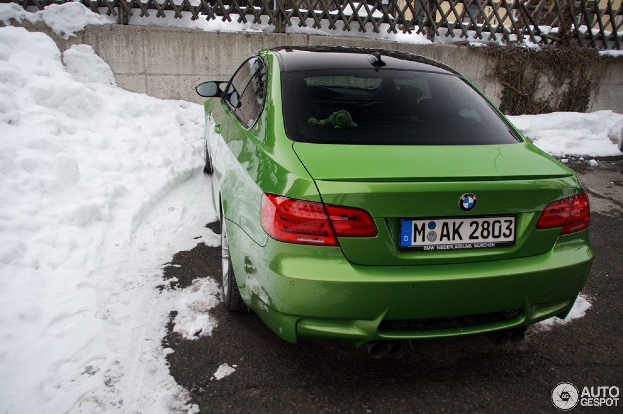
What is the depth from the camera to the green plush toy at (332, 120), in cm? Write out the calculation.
Edge pixels: (307, 122), (352, 120)
True size across the view ≈ 22.9 cm
Size in the image = sqrt((352 - 307)^2 + (122 - 120)^2) = 45 px
Focal length ≈ 470 px
Depth = focal length * true size / size in the image = 470 * 22.9 / 45 = 239.2 cm
